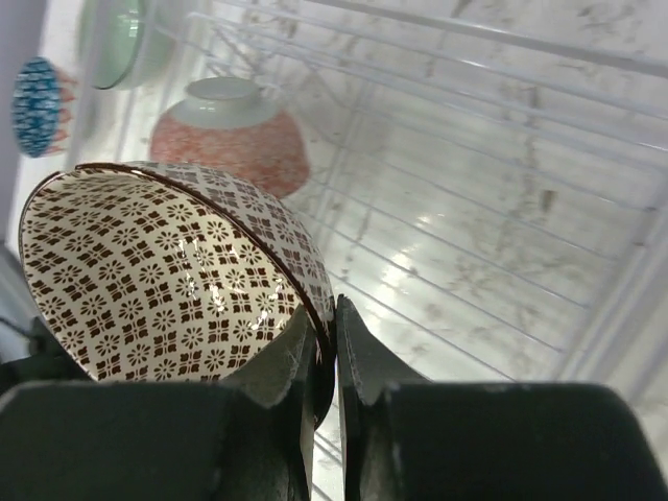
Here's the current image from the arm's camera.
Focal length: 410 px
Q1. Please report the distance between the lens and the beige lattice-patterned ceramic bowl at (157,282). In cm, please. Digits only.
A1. 17.8

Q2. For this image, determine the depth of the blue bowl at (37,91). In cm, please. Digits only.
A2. 49.6

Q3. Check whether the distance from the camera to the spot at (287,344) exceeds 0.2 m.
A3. No.

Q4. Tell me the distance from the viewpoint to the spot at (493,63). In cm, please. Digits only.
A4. 26.7

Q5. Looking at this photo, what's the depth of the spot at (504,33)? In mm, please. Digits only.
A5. 263

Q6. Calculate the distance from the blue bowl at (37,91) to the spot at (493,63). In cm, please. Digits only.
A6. 52.6

